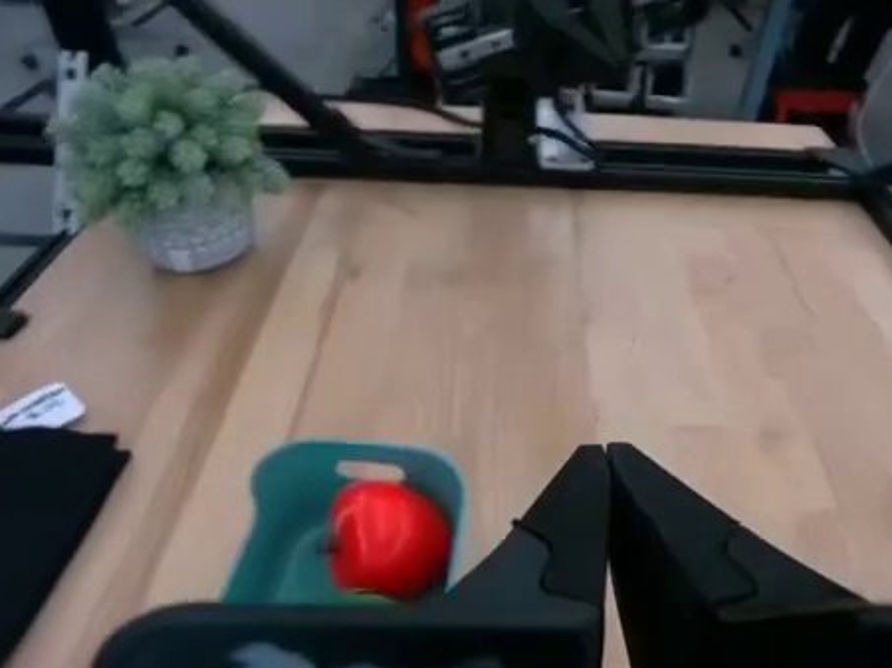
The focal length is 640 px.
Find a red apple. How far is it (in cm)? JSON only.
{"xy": [389, 536], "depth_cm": 28.9}
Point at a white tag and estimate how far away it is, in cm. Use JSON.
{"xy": [50, 407], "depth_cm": 38.5}
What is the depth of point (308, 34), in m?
2.764
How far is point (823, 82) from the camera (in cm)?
248.9
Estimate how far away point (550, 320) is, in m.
0.484
